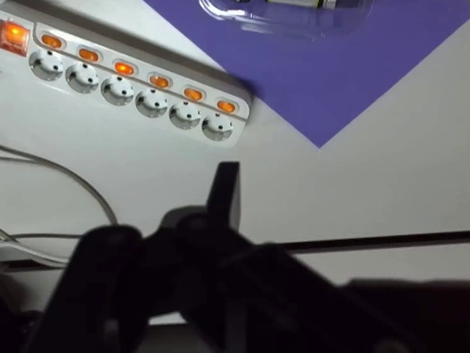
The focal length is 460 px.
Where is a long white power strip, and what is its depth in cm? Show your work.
Pixel: (44, 49)
Edge pixels: (102, 106), (124, 41)
Size in pixels = √((124 - 102)² + (106 - 41)²) = 69 px
Real size ≈ 8.4 cm
Depth = focal length × real size / size in pixels = 460 × 8.4 / 69 = 56.0 cm
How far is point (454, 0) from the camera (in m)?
0.54
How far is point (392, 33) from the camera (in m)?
0.55
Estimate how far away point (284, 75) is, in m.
0.58
